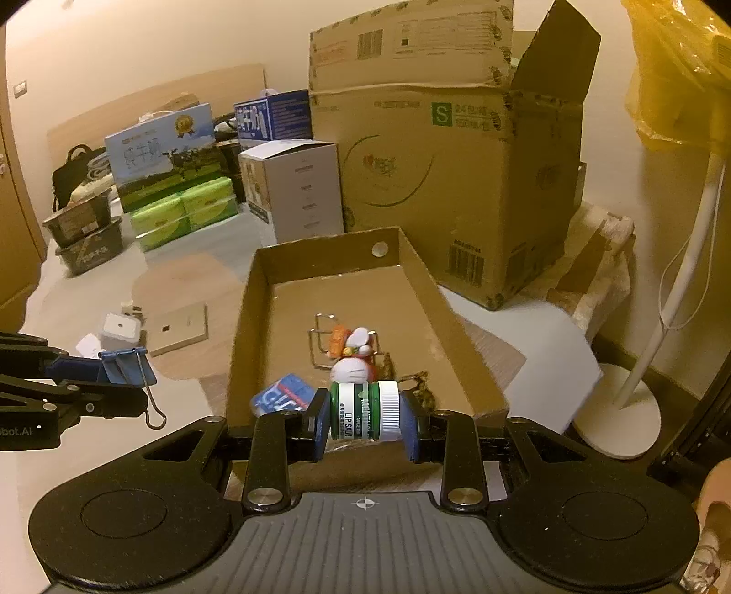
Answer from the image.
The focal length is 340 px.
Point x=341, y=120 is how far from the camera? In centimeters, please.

The range from the camera to point x=341, y=120 is 47.7 centimeters.

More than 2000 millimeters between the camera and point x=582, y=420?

No.

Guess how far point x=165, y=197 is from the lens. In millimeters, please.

From where the picture was taken, point x=165, y=197 is about 691 millimeters away.

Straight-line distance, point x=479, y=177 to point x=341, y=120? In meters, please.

The segment joining point x=479, y=177 and point x=341, y=120 has a length of 0.263 meters.

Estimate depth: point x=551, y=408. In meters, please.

The depth of point x=551, y=408 is 0.322 meters.

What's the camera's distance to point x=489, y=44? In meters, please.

Looking through the camera, point x=489, y=44 is about 0.247 meters away.

